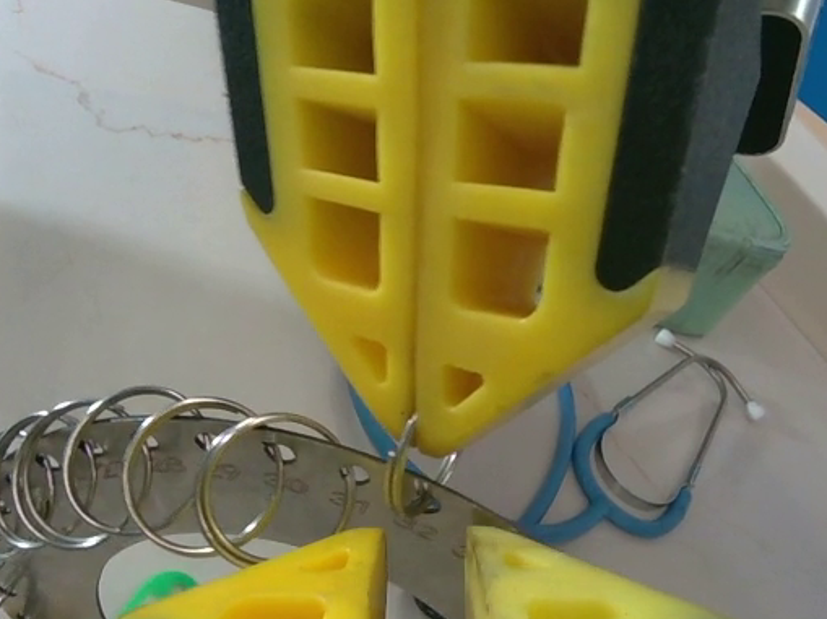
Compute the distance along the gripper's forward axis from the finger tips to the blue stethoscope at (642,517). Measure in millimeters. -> 180 millimeters
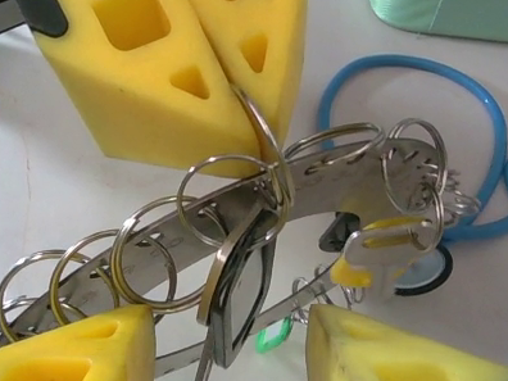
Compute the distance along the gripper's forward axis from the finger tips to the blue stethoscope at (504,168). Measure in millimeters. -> 231 millimeters
